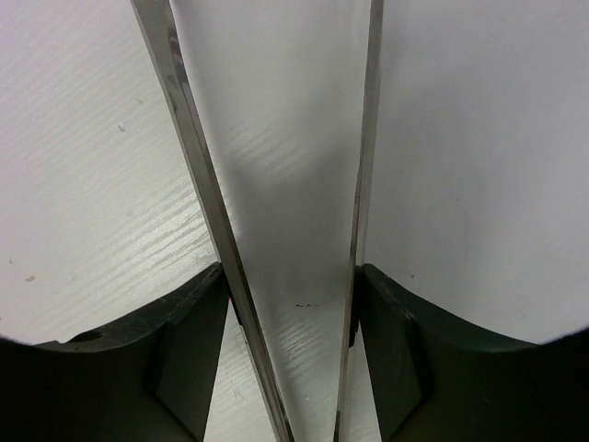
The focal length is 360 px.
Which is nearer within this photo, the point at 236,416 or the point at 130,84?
the point at 130,84

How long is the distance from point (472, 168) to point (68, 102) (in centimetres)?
16.0

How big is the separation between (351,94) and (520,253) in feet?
0.306

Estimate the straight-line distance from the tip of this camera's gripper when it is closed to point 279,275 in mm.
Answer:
6

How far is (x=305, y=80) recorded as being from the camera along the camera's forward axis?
0.136m

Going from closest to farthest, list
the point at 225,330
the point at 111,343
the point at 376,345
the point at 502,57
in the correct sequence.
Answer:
the point at 111,343
the point at 376,345
the point at 502,57
the point at 225,330

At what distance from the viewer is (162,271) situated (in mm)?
152

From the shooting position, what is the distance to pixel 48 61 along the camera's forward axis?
138 mm

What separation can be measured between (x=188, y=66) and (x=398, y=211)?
98 millimetres

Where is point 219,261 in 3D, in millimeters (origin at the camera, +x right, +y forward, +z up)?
(-30, 150, -18)

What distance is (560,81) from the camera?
0.133 meters

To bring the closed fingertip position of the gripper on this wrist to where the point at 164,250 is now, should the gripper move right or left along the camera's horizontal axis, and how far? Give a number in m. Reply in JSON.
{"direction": "left", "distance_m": 0.053}

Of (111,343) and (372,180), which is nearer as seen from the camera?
(111,343)

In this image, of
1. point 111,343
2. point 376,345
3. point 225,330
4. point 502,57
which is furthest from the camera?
point 225,330

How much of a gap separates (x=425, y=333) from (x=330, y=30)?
0.110 m

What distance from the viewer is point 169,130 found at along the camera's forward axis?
0.463 ft

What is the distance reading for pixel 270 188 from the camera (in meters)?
0.144

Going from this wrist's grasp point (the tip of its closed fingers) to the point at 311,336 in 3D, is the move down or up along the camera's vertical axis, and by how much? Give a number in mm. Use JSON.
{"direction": "down", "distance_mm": 29}

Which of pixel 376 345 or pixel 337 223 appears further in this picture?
pixel 337 223

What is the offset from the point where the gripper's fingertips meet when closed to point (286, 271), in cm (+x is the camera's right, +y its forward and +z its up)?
(-0.2, 0.1, -0.1)

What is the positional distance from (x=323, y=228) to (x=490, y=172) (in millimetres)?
69

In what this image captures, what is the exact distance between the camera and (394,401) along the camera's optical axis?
3.60 inches

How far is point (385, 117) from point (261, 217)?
6.2cm

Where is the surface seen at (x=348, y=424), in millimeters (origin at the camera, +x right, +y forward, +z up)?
(26, 163, -92)

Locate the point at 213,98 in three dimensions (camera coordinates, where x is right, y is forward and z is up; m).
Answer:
(-0.030, 0.138, 0.046)

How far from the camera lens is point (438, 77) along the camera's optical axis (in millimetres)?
134

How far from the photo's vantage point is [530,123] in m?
0.136
